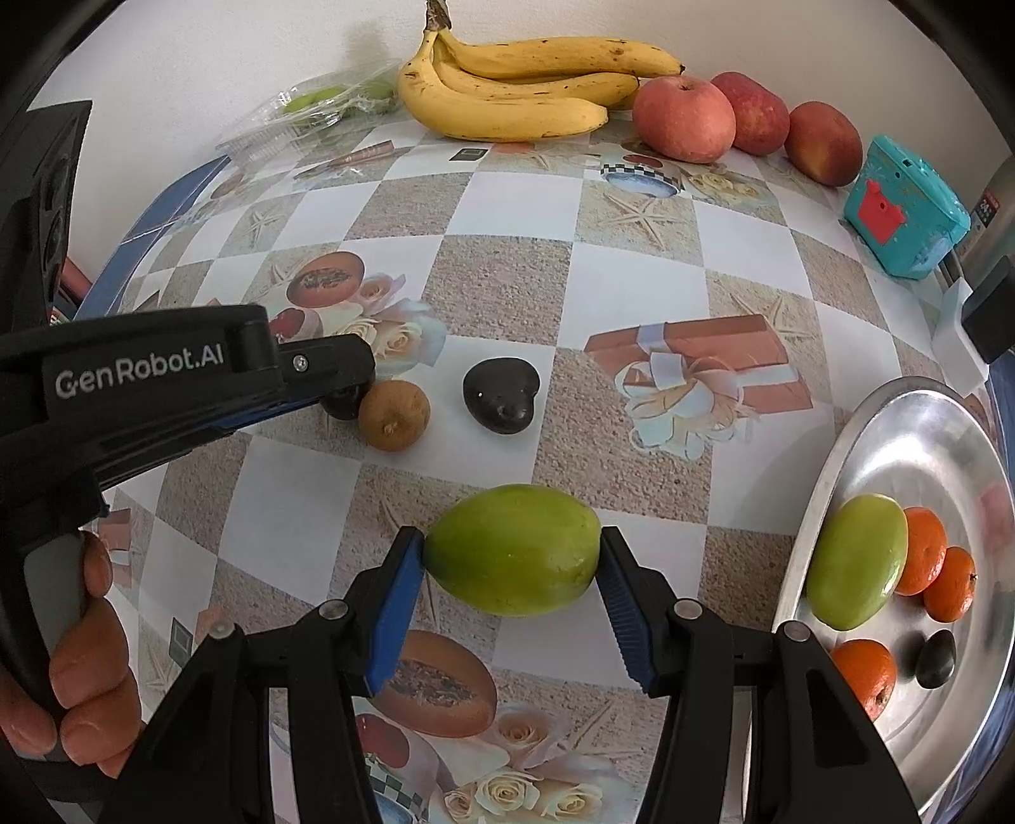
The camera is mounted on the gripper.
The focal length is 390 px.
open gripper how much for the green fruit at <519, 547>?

Just about 4.9 centimetres.

